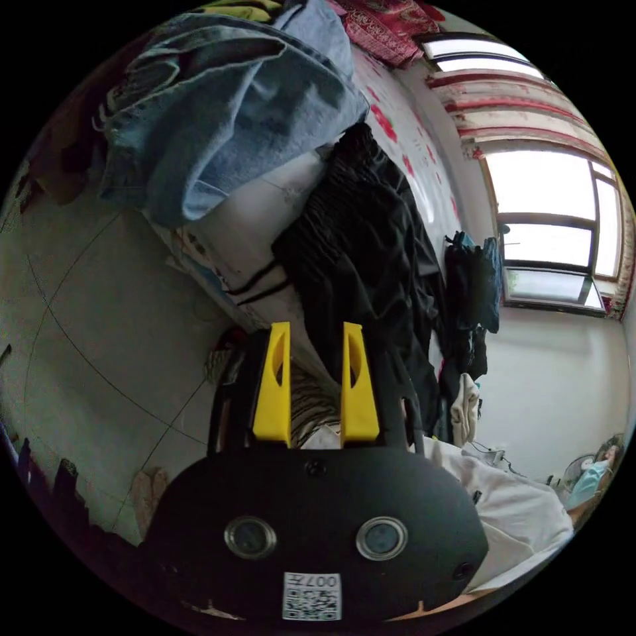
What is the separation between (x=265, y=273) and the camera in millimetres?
203

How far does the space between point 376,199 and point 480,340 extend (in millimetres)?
1189

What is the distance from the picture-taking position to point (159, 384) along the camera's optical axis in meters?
0.732

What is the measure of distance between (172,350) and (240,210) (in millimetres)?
956

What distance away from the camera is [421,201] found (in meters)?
0.518

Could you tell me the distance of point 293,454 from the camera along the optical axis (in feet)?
0.162

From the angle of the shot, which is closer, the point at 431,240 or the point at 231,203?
the point at 231,203

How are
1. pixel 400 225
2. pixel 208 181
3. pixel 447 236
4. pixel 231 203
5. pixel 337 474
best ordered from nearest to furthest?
pixel 337 474 < pixel 208 181 < pixel 231 203 < pixel 400 225 < pixel 447 236

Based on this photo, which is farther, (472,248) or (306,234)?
(472,248)

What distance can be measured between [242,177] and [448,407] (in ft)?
3.766

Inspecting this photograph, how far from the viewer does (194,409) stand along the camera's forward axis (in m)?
0.857

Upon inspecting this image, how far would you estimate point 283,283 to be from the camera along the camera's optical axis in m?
0.213

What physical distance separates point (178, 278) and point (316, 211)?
36.63 inches

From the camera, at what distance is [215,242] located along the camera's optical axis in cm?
17.9

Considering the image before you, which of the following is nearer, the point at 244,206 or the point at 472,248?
the point at 244,206

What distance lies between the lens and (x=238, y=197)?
150 mm

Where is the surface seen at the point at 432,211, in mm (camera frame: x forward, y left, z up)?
(630, -491, 485)

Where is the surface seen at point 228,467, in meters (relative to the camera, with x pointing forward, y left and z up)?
(0.044, 0.029, -0.045)

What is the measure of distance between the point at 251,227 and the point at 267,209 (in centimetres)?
2.6

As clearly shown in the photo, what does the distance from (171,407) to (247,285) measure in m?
1.044

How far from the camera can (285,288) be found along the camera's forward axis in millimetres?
218

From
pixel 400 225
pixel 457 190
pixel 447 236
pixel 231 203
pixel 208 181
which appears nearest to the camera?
pixel 208 181

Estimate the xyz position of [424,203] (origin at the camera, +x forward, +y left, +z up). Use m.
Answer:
(0.548, -0.398, 0.456)
